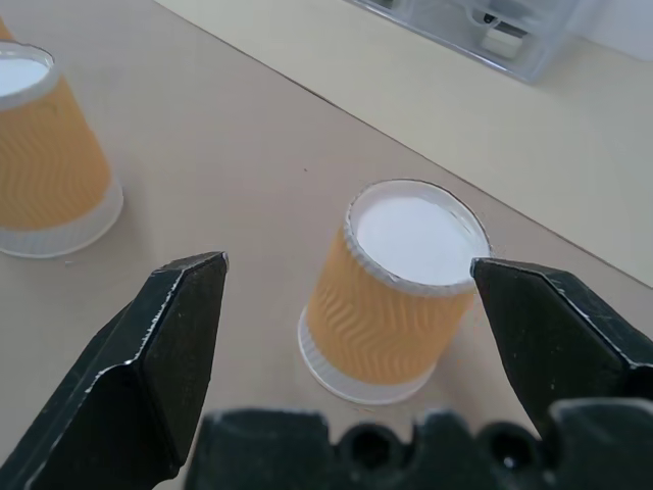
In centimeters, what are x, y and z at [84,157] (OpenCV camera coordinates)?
(-11.9, -4.3, 20.2)

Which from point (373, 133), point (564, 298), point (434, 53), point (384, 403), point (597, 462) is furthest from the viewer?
point (434, 53)

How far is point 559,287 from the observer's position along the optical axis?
71 millimetres

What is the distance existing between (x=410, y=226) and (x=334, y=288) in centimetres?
3.9

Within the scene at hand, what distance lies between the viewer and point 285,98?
1.202 feet

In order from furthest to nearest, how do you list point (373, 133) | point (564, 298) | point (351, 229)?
point (373, 133) > point (351, 229) > point (564, 298)

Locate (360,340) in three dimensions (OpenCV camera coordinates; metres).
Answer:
(0.016, 0.038, 0.160)

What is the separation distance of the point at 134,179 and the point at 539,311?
258 millimetres

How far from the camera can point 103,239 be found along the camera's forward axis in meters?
0.232

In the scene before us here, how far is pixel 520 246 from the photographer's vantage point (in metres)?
0.284

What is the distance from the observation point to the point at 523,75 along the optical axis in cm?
45.1

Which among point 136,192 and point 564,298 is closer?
point 564,298

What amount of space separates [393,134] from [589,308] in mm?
309

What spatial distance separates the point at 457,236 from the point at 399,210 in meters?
0.024

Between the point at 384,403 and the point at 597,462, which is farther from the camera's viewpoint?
the point at 384,403

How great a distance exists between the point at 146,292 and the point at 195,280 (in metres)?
0.010

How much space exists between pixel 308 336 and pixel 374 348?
0.045m

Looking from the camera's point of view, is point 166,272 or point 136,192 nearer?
point 166,272

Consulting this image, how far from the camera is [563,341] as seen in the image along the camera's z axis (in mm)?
68

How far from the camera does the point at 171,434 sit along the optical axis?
6.4cm

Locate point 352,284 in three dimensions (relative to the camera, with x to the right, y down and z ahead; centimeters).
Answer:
(1.2, 1.5, 14.8)

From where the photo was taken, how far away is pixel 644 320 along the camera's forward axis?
255 mm

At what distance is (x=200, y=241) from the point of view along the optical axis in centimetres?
24.1
